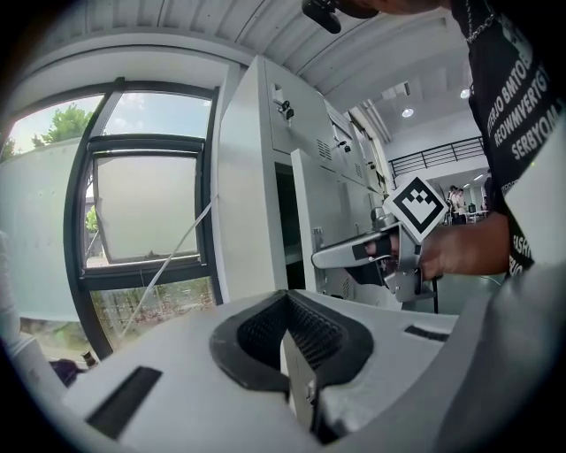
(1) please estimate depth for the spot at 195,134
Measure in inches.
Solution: 31 inches.
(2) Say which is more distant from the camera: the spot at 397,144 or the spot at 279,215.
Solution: The spot at 397,144.
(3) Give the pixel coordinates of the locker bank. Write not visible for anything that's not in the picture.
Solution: 253,177
